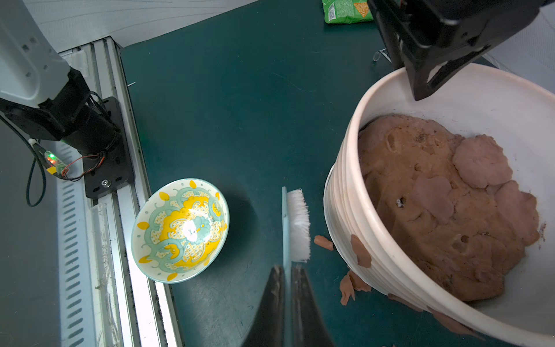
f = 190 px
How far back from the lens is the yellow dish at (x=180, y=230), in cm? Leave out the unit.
28.7

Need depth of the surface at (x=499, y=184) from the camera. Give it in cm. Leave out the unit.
19.8

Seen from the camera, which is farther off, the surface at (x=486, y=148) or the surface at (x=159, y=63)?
surface at (x=159, y=63)

